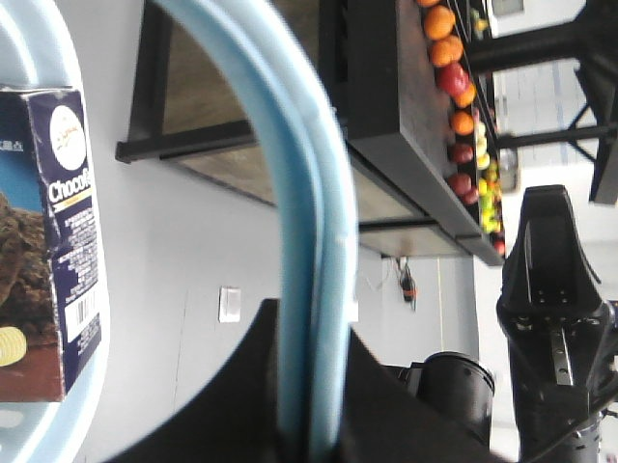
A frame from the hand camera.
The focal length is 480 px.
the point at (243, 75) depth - 0.2 ft
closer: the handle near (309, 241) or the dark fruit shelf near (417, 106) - the handle
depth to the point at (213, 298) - 5.1 ft
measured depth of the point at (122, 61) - 4.2 ft
